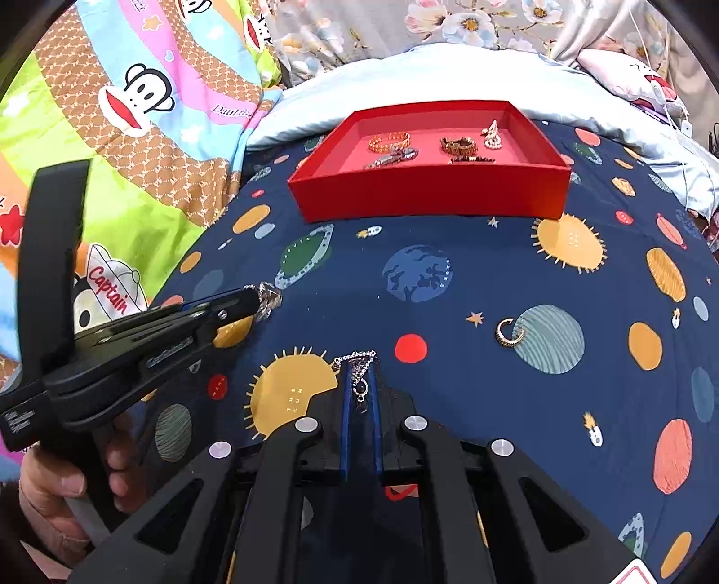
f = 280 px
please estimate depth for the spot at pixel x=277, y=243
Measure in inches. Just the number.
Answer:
10.4
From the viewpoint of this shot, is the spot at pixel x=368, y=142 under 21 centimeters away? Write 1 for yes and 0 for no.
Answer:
0
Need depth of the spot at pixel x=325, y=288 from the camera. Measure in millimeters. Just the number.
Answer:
211
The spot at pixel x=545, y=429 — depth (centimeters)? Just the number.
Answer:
11.1
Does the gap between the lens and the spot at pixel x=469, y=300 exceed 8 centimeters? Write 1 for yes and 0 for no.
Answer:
1
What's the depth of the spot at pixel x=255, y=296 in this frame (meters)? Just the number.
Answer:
0.181
